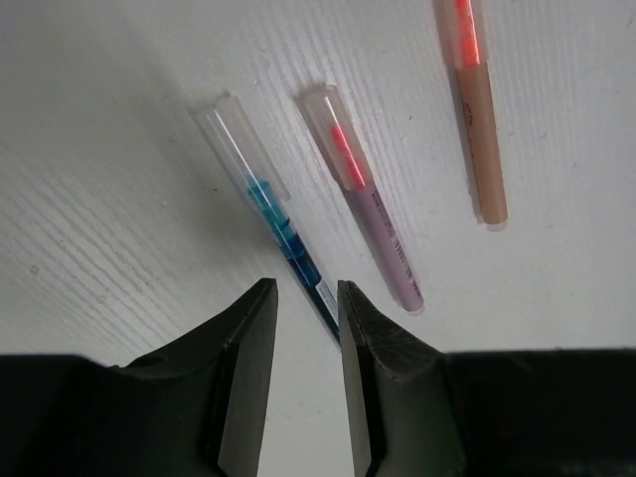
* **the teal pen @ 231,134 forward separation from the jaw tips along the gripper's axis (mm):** 33
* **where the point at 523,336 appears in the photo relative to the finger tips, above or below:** below
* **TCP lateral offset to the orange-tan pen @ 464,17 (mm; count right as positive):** 58
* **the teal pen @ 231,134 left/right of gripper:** left
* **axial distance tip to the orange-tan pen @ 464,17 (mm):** 69
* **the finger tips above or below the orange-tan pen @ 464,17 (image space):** below
